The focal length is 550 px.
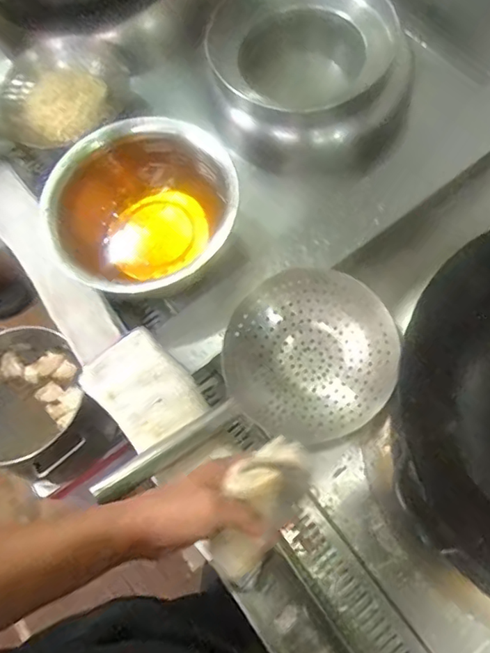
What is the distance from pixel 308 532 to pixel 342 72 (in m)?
0.798

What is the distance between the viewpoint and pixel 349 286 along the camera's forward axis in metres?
0.802

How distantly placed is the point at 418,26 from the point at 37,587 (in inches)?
47.21

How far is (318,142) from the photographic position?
3.098 feet

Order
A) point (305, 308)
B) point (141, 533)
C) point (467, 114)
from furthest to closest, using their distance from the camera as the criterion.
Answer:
point (467, 114)
point (305, 308)
point (141, 533)

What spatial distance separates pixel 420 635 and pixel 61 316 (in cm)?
65.8

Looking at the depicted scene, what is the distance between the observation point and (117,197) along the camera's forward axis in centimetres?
92.3

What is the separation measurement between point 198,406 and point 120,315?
0.250m

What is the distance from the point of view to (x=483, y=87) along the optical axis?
1.054m

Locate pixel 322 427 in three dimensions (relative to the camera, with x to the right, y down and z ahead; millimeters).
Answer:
(104, 133, 752)

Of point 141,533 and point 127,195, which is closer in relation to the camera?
point 141,533

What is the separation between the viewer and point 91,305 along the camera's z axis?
33.81 inches

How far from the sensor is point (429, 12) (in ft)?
3.614

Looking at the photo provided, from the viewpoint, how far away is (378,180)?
97.9cm

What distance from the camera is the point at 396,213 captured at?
0.878 m

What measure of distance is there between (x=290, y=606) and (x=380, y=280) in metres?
0.462

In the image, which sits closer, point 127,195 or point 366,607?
point 366,607

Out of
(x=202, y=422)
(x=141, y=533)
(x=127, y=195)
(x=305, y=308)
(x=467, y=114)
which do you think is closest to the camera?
(x=141, y=533)

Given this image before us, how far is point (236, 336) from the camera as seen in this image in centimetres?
81.0

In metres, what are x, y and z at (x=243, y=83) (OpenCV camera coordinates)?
(-0.002, -0.460, 1.016)

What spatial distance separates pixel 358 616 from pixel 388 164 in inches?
28.71

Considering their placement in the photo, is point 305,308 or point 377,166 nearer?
point 305,308

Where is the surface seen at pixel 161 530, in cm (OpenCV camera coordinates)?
(-7.6, 18.3, 51.6)
